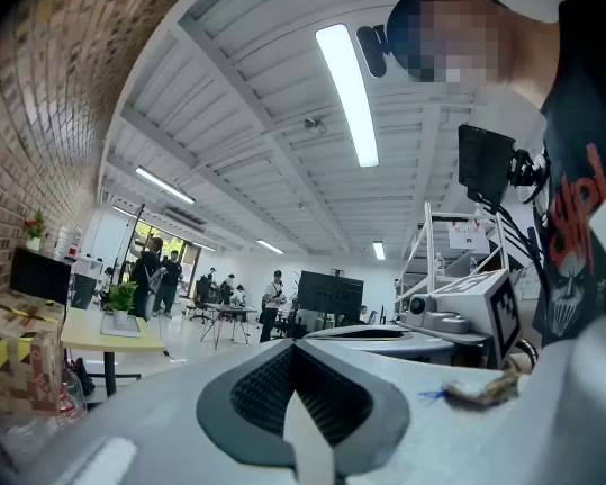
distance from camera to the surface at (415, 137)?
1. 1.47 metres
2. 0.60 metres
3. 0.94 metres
1
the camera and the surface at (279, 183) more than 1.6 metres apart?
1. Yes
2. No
1
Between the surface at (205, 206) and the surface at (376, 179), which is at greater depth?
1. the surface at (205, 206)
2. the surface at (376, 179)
1
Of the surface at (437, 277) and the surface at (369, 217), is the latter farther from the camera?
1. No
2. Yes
2
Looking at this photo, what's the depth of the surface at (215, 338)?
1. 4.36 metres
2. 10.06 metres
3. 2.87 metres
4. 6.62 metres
3
